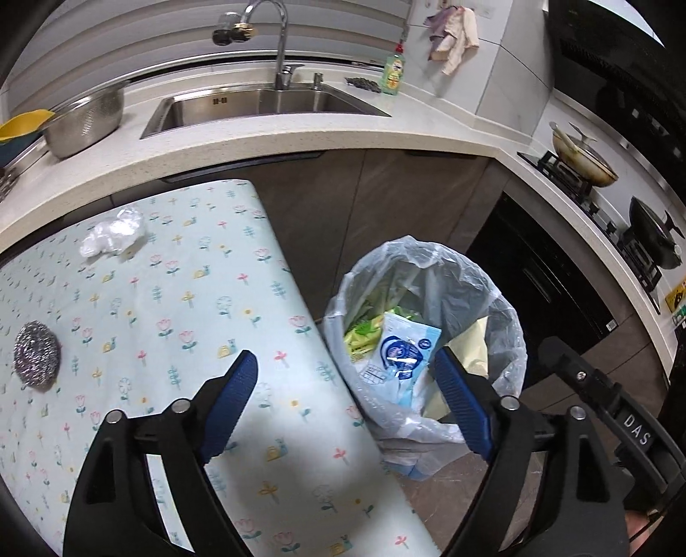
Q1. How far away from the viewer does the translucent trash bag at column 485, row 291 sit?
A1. It's roughly 32.9 centimetres from the lens.

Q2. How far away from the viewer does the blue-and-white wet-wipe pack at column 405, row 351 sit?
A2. It's roughly 32.5 centimetres from the lens.

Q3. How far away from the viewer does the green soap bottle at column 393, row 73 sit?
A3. It's roughly 75.7 centimetres from the lens.

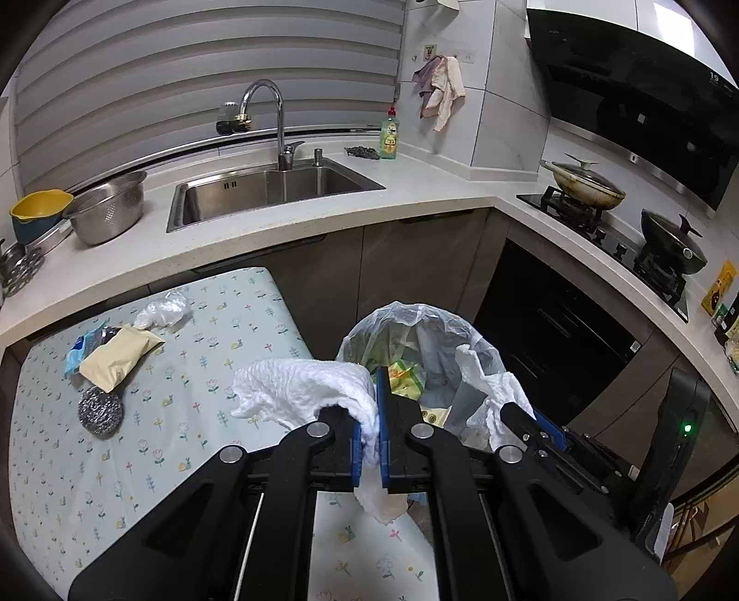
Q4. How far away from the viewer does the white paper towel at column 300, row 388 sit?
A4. It's roughly 11.5 centimetres from the lens.

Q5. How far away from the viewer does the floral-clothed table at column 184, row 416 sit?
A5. It's roughly 28.2 centimetres from the lens.

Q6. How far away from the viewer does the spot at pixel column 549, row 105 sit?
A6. It's roughly 90.3 centimetres from the lens.

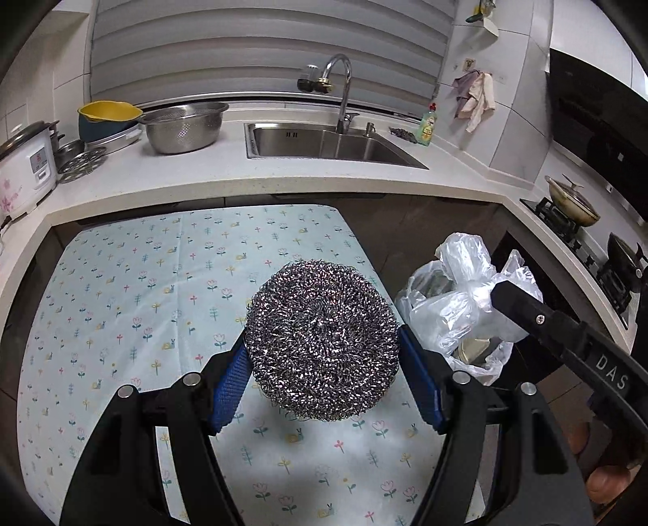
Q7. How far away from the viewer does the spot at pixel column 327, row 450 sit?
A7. It's roughly 21.4 centimetres from the lens.

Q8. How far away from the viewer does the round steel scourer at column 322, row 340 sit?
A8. It's roughly 9.4 centimetres from the lens.

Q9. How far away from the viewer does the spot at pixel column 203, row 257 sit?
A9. It's roughly 39.3 centimetres from the lens.

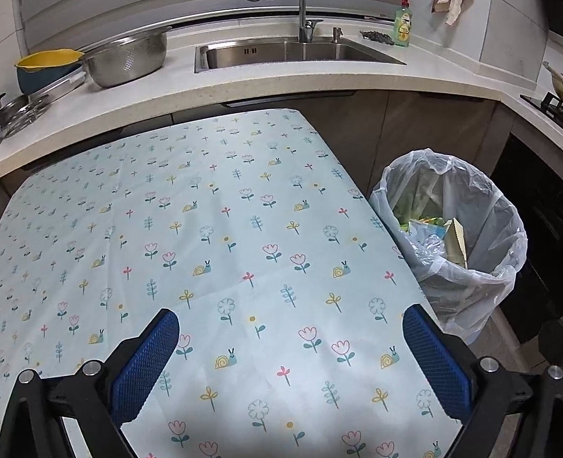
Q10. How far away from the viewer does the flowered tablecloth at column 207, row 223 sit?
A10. It's roughly 31.2 centimetres from the lens.

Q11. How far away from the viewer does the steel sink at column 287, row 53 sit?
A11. It's roughly 87.3 centimetres from the lens.

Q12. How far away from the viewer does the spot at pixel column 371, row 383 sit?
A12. It's roughly 18.9 centimetres from the lens.

